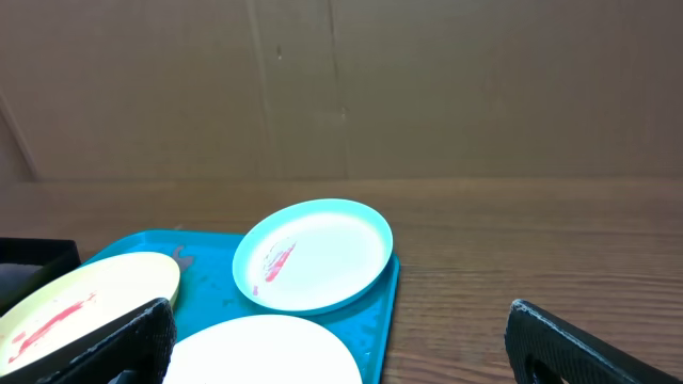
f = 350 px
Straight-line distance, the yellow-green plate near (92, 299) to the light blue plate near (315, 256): 26.9 cm.
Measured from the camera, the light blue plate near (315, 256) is 41.7 cm away.
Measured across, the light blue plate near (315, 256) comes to 18.2 cm.
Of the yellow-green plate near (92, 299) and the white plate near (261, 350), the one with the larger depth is the yellow-green plate.
